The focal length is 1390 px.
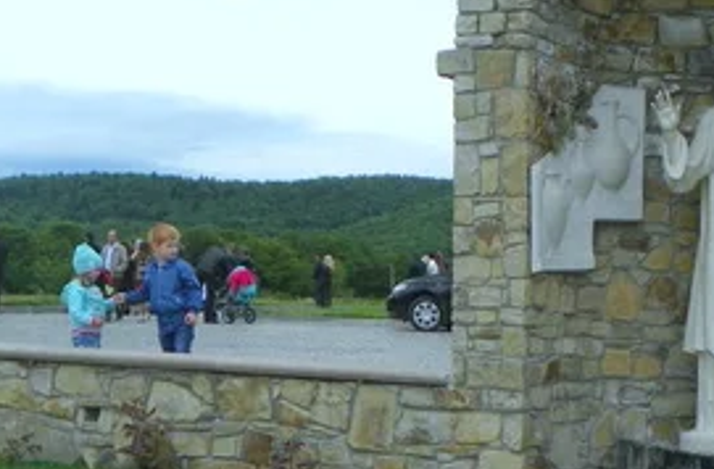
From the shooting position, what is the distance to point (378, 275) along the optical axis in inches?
1568

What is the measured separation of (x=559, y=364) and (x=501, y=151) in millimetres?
1424

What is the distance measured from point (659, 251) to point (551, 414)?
1.46 m

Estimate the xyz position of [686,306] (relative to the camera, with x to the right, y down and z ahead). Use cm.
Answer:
(219, 48, 922)

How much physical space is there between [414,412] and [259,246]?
31.7 m

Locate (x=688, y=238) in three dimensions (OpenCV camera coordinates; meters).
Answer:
(2.22, 0.03, 9.26)

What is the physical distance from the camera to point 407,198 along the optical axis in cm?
5794

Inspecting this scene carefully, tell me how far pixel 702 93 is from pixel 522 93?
169cm

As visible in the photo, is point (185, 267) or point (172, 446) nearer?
point (172, 446)

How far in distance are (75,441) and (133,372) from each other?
0.65 m

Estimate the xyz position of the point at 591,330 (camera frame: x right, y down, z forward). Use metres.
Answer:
(1.51, 0.62, 8.96)

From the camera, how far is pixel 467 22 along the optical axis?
326 inches

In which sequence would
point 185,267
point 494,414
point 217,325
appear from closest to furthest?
point 494,414, point 185,267, point 217,325

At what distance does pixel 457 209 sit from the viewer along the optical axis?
8.26 metres

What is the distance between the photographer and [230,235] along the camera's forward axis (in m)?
40.0

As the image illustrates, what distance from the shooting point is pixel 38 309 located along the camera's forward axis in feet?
89.0

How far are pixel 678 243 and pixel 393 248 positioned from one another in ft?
112

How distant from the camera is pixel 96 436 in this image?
900 centimetres

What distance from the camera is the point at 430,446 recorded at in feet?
26.7

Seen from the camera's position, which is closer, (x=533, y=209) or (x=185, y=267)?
(x=533, y=209)

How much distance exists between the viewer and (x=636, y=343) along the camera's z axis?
9.12 m

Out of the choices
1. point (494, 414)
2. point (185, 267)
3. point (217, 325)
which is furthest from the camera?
point (217, 325)
